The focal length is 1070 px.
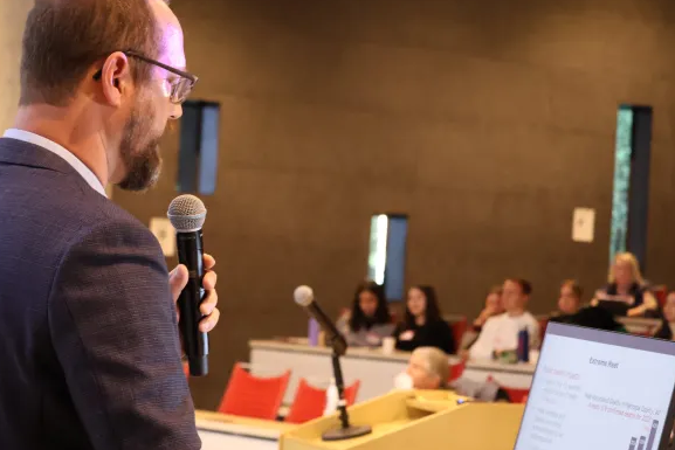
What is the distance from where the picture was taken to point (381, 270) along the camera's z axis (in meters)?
11.9

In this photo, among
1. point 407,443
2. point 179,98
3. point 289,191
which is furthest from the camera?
point 289,191

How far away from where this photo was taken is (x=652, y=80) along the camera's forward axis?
42.0 ft

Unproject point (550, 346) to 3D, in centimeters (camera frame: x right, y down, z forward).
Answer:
(39, 22, 197)

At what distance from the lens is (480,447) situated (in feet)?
8.19

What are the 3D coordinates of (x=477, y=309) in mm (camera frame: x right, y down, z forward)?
(1590, 954, 12142)

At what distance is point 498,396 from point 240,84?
676 cm

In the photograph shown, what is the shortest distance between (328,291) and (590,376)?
32.0 feet

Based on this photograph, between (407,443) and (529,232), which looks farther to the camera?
(529,232)

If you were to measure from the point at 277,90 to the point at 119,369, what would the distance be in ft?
34.5

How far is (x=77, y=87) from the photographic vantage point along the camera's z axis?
3.93 feet

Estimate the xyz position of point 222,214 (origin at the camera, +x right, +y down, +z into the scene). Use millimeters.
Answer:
(-1187, -110, 11186)

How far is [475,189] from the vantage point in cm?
1215

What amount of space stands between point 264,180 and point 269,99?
2.83 ft

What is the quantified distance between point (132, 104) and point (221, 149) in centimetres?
1008

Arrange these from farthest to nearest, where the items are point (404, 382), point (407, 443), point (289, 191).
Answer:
point (289, 191) > point (404, 382) > point (407, 443)

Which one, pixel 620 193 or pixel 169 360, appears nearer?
pixel 169 360

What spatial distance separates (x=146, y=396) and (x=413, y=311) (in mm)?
8597

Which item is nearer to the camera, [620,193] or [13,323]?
[13,323]

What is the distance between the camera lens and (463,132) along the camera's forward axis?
1211cm

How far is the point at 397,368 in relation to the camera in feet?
28.1

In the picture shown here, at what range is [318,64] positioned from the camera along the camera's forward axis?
1164 centimetres

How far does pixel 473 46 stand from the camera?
12.2 m
